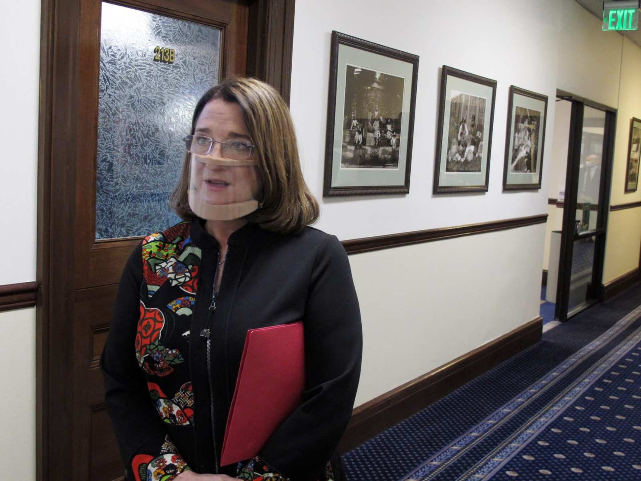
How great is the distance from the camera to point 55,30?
1745 mm

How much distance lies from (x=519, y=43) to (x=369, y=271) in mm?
2346

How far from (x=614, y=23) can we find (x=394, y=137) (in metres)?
3.01

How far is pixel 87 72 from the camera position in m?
1.90

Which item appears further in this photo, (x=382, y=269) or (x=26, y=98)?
(x=382, y=269)

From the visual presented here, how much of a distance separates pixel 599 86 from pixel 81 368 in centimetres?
585

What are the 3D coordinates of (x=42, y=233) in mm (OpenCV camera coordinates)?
(-816, -21, 1791)

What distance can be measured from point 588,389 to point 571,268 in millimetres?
2074

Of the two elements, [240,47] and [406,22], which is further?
[406,22]

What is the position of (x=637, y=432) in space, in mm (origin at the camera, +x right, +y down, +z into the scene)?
(1823, 1103, 3506)

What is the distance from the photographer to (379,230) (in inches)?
125

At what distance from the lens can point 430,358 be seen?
3.78 metres

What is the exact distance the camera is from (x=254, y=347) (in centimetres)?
117

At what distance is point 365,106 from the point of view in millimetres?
2924

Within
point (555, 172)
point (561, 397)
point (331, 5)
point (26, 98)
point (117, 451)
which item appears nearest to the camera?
point (26, 98)

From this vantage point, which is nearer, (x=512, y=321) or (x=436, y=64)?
(x=436, y=64)

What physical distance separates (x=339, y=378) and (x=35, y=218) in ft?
3.59

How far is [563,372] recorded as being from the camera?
4500mm

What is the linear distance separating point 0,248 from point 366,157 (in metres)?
1.75

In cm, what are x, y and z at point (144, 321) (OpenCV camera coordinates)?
(-37, 17, 127)

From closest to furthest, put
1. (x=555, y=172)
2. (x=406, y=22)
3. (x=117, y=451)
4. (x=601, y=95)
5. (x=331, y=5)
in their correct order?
(x=117, y=451) < (x=331, y=5) < (x=406, y=22) < (x=601, y=95) < (x=555, y=172)

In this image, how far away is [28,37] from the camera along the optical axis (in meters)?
1.70

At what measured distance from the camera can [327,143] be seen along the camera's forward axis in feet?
8.94
